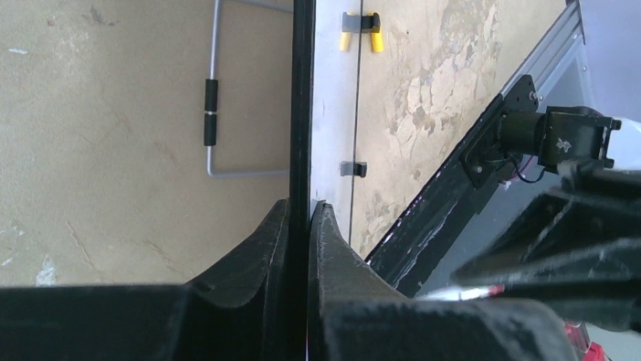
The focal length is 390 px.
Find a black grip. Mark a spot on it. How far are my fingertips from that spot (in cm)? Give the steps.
Where the fingertips would meet: pixel (302, 209), depth ≈ 14.8 cm
Black grip: pixel (211, 118), depth ≈ 33.3 cm
Ahead = object depth - fingertip depth = 33.3 - 14.8 = 18.5 cm
Right of the fingertips ≈ -8.8 cm
Down from the fingertips ≈ -4.7 cm
Total distance = √(ahead² + right² + down²) = √(18.5² + (-8.8)² + (-4.7)²) = 21.0 cm
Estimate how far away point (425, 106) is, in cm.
49.7
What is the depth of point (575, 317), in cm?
19.2
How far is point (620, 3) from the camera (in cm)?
64.2
